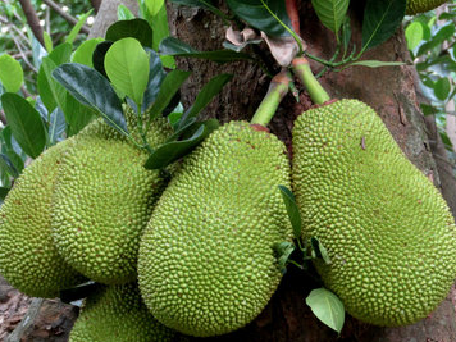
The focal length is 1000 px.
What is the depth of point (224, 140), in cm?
143.9
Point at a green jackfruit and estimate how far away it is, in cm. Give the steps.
Pixel: (372, 215)
Edge pixels: (320, 108), (420, 318)
Size in the image = sqrt((420 - 320)**2 + (318 - 108)**2) = 233 px
Real size ~ 31.7 cm
Distance = focal length * real size / size in the image = 1000 * 31.7 / 233 = 136.1 cm
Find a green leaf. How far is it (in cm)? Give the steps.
Pixel: (191, 53)
Edge pixels: (159, 46), (254, 59)
Size in the image = sqrt((254 - 159)**2 + (59 - 46)**2) = 96 px
Real size ~ 14.8 cm
Distance = focal length * real size / size in the image = 1000 * 14.8 / 96 = 154.2 cm
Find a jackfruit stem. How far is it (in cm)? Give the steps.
Pixel: (272, 99)
Edge pixels: (258, 123), (286, 71)
Size in the image = sqrt((286 - 258)**2 + (123 - 71)**2) = 59 px
Real size ~ 8.9 cm
Distance = focal length * real size / size in the image = 1000 * 8.9 / 59 = 150.8 cm
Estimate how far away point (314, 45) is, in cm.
157.0
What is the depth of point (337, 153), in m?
1.41
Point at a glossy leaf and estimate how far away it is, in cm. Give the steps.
Pixel: (92, 92)
Edge pixels: (62, 64), (127, 131)
Size in the image = sqrt((127 - 62)**2 + (131 - 64)**2) = 93 px
Real size ~ 14.2 cm
Distance = focal length * real size / size in the image = 1000 * 14.2 / 93 = 152.7 cm
